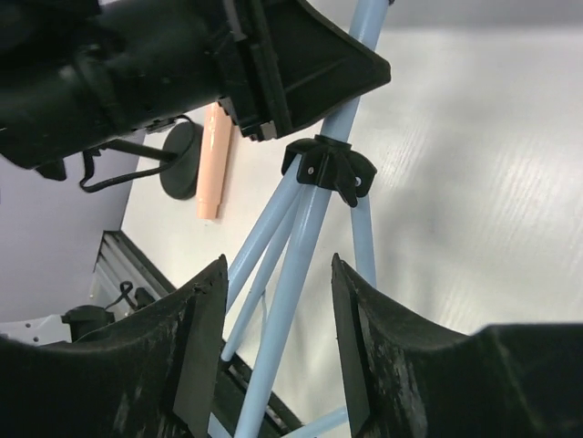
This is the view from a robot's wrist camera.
The camera's distance to pixel 200,216 is greater than its distance to pixel 121,46 by 30.8 cm.
The nearer to the camera, of pixel 367,99 and pixel 325,34, is pixel 325,34.
The z-distance from the camera to pixel 46,81 is 14.3 cm.
From pixel 200,216 to pixel 68,229 it is 37.1 cm.
